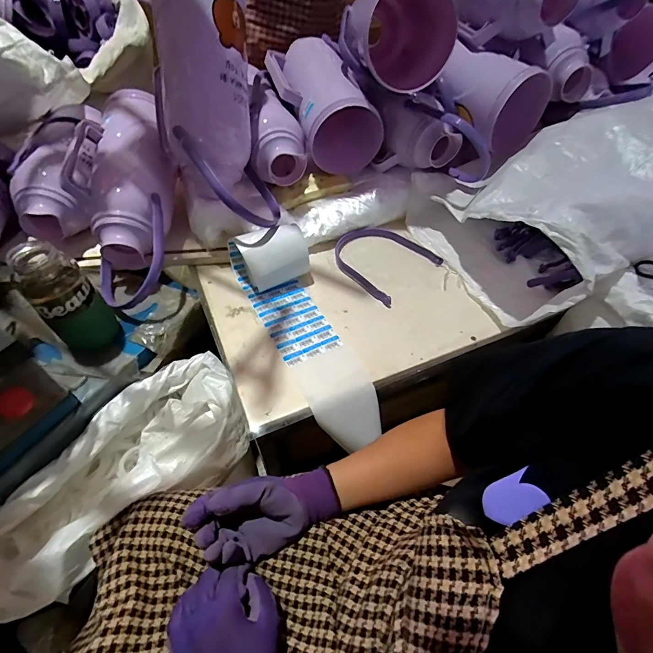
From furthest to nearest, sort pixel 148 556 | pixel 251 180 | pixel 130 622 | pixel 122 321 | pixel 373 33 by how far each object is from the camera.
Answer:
pixel 373 33 → pixel 251 180 → pixel 122 321 → pixel 148 556 → pixel 130 622

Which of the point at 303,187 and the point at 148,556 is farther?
the point at 303,187

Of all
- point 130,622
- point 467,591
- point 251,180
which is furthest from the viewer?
point 251,180

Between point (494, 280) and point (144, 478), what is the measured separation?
0.749 metres

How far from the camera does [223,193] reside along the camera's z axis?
0.583m

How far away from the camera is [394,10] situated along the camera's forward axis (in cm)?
82.4

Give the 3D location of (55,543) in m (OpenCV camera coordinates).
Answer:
(-0.354, 0.284, 0.471)

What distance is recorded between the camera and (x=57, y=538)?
47.4 cm

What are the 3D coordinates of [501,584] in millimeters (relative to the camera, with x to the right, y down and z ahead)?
(111, 164, 229)

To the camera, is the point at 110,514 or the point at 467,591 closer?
the point at 467,591

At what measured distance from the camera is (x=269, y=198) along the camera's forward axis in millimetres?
734

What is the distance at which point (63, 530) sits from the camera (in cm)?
48.0

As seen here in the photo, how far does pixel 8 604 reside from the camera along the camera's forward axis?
1.530 ft

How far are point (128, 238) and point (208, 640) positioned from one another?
59.1 cm

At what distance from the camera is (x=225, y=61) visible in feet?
1.962

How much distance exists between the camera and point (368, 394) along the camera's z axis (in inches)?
22.83

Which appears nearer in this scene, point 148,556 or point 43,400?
point 148,556

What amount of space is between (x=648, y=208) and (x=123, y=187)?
2.965 ft

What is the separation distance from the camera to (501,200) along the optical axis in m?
0.727

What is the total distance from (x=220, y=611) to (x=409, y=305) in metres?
0.547

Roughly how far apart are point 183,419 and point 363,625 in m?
0.397

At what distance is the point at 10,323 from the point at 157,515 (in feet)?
1.472

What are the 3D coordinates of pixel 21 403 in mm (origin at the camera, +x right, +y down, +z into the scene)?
(-403, 101, 476)
